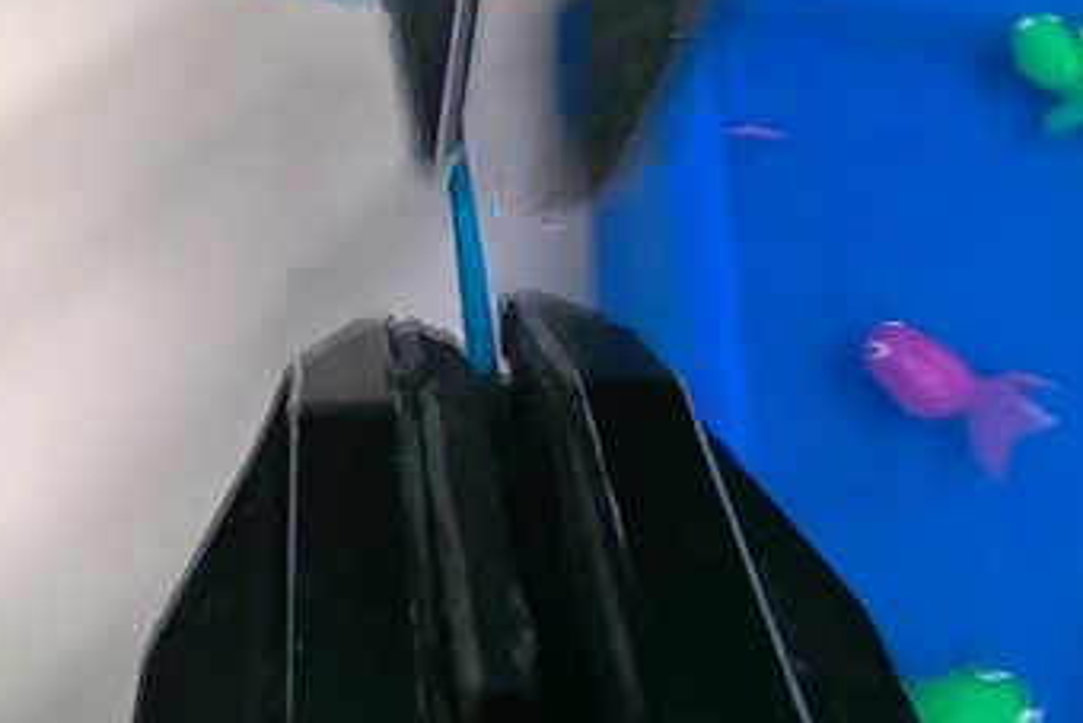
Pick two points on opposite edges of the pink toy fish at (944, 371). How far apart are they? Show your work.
Actual size ≈ 3.8 cm
Endpoints: (880, 325), (1029, 434)
Size in the image = √((1029 − 880)² + (434 − 325)²) = 185 px
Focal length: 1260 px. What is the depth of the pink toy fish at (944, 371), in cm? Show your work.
Depth = focal length × actual size / size in the image = 1260 × 3.8 / 185 = 25.9 cm
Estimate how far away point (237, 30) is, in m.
0.315
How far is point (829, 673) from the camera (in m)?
0.061
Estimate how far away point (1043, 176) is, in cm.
29.7
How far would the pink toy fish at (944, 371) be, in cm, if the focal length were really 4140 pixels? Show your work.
Depth = focal length × actual size / size in the image = 4140 × 3.8 / 185 = 85.0 cm
